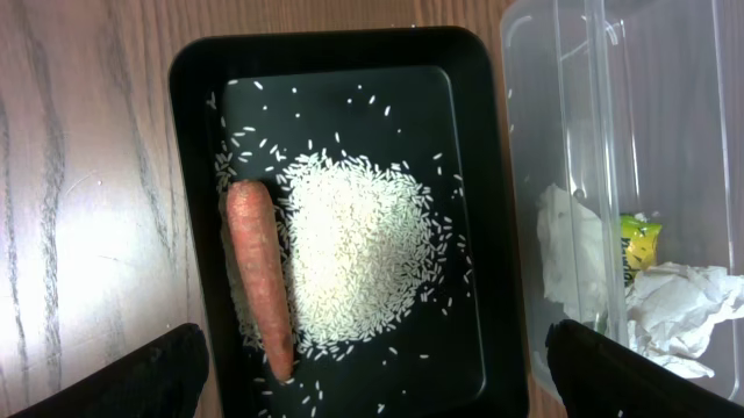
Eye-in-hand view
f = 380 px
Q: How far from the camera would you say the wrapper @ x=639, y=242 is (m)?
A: About 0.299 m.
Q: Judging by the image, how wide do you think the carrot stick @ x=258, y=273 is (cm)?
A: Close to 2.3 cm.
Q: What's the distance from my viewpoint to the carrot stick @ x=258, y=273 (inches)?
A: It's 8.7 in away.
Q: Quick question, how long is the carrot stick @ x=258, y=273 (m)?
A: I'd guess 0.126 m.
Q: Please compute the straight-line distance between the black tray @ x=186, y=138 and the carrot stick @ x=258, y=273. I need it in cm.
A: Approximately 8.5 cm.
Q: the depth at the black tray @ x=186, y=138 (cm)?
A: 20.7 cm from the camera.
